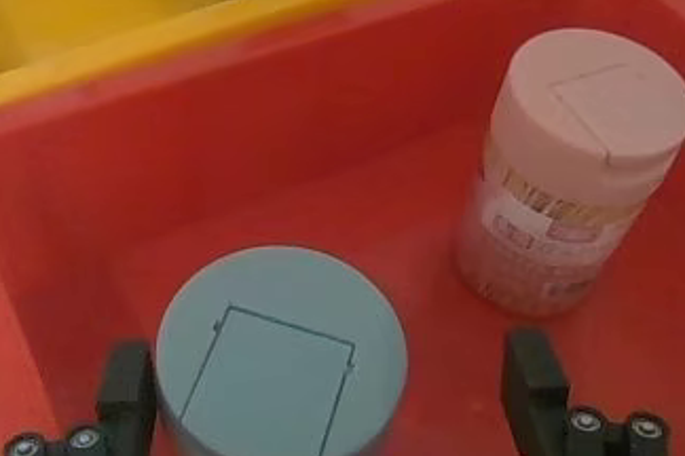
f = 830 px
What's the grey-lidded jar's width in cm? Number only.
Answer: 5.0
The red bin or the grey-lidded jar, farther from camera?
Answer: red bin
